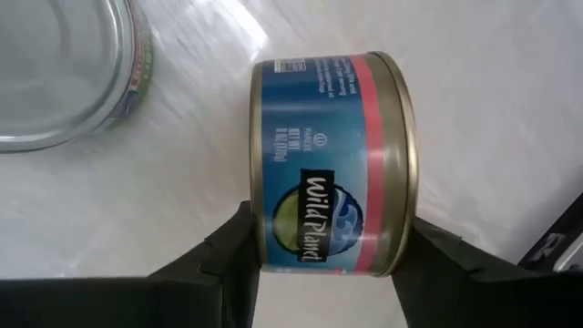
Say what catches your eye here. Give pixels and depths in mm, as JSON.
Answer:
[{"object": "silver-lidded tin", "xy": [63, 74], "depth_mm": 104}, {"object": "blue-and-red labelled tin", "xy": [332, 164], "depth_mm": 79}]

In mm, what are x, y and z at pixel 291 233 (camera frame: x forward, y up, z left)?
(83, -19, 1)

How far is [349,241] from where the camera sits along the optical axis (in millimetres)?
84

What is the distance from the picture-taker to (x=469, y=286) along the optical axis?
0.059 meters

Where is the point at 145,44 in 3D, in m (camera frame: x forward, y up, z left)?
(0.123, 0.051, 0.063)

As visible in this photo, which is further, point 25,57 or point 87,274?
point 87,274

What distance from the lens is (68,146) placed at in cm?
13.9

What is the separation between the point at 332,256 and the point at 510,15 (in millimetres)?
193

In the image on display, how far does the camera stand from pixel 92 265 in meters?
0.152

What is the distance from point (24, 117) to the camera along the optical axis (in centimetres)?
10.3

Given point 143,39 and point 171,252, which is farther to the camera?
point 171,252

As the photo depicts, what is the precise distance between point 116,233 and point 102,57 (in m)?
0.090

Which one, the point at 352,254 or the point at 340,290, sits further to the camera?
the point at 340,290

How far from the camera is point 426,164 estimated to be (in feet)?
0.608

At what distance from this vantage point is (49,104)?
104mm

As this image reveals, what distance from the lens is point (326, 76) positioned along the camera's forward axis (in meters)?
0.087

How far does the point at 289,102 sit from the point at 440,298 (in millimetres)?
62
